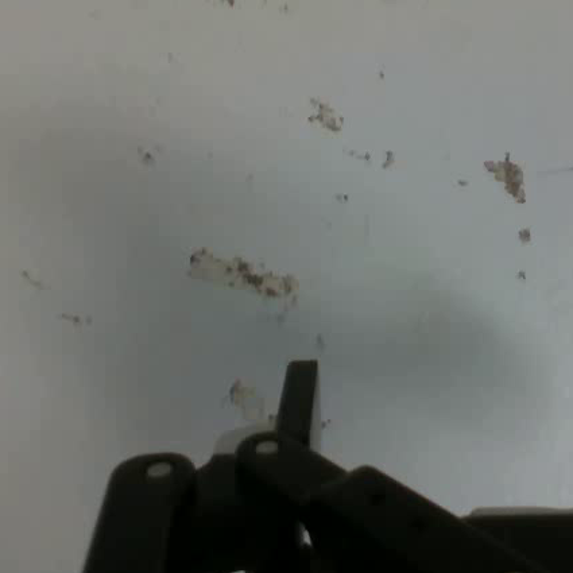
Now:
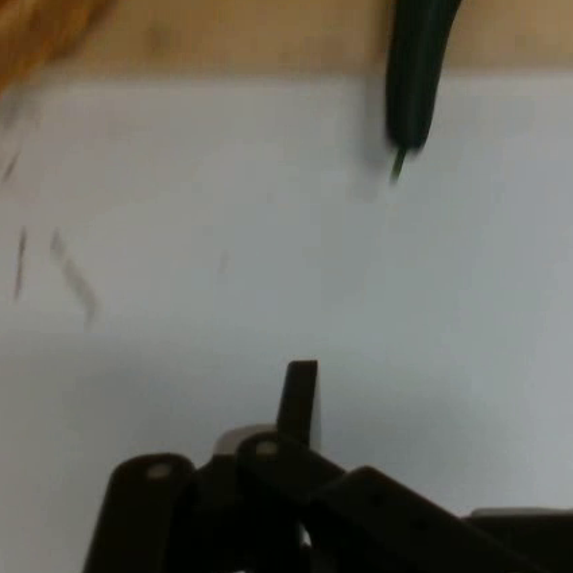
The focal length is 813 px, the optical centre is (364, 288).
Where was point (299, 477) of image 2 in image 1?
on the gripper
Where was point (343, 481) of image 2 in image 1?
on the gripper
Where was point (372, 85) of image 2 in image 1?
out of view
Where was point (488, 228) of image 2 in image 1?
out of view
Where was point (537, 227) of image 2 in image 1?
out of view
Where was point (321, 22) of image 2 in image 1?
out of view
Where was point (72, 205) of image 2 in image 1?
out of view
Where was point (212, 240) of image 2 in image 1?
out of view
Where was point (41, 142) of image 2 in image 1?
out of view
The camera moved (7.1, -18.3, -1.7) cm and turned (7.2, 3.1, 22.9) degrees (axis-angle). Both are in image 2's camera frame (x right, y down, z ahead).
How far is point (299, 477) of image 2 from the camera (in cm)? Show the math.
Same point in image 1: it moves with the camera, so can't triangulate
Depth ~ 12.6 cm
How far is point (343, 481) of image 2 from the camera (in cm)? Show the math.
Same point in image 1: it moves with the camera, so can't triangulate
Depth ~ 11.8 cm
